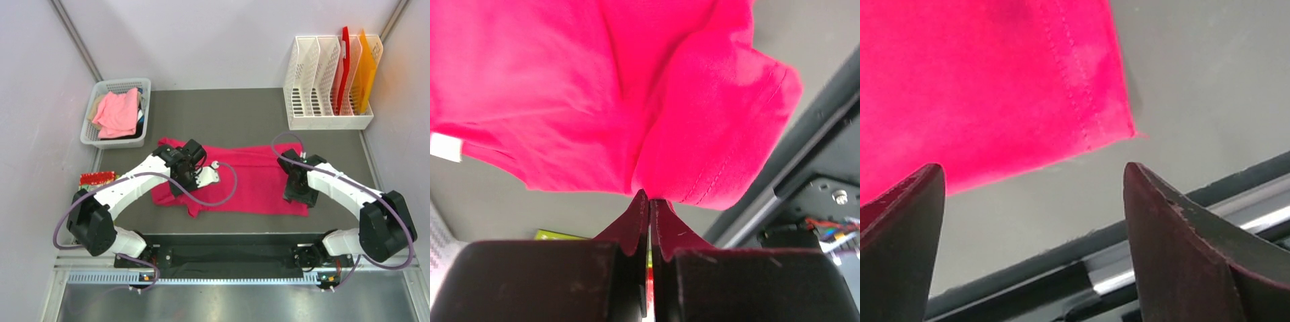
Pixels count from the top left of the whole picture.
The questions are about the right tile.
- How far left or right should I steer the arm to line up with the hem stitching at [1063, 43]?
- Right 1.1 centimeters
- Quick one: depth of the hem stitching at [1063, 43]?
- 17.4 centimeters
